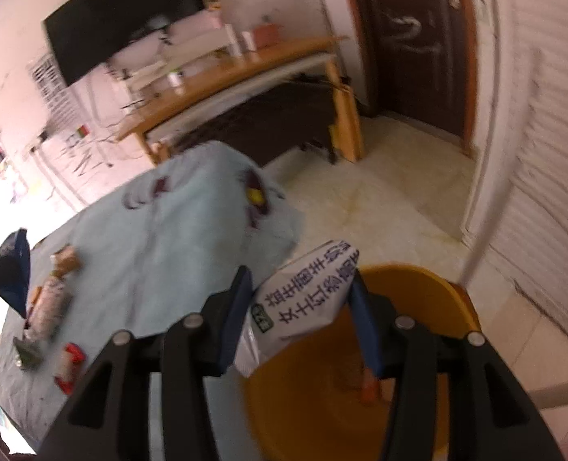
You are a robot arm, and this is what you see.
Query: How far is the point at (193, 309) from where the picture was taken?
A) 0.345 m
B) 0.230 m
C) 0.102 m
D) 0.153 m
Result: D
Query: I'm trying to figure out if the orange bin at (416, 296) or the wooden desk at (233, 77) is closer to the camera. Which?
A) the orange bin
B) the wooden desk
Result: A
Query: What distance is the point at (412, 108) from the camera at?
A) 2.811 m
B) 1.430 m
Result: B
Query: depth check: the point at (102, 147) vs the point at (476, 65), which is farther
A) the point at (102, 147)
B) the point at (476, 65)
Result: A
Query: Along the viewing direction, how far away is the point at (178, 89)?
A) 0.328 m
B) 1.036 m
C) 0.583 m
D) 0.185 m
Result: B
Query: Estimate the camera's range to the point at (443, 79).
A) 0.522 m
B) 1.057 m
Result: B
